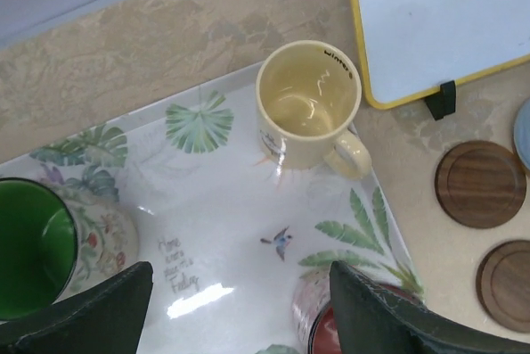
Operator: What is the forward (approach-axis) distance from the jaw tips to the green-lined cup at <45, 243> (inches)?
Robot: 4.8 inches.
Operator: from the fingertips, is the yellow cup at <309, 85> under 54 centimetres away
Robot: Yep.
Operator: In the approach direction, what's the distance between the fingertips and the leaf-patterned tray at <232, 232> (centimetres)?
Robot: 13.7 centimetres.
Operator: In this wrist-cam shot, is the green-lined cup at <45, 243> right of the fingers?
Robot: Nope.
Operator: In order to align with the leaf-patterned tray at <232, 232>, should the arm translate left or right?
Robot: Left.
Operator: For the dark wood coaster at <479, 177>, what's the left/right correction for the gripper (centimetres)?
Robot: 23.1 centimetres to the right.
